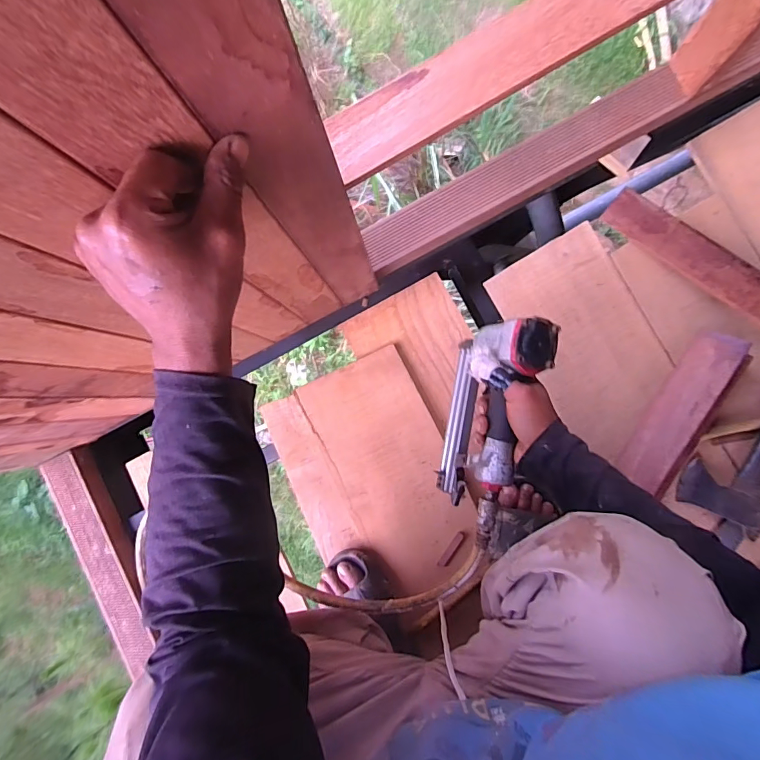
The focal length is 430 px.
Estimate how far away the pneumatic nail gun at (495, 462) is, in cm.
52.7
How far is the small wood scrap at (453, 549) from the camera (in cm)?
69.1
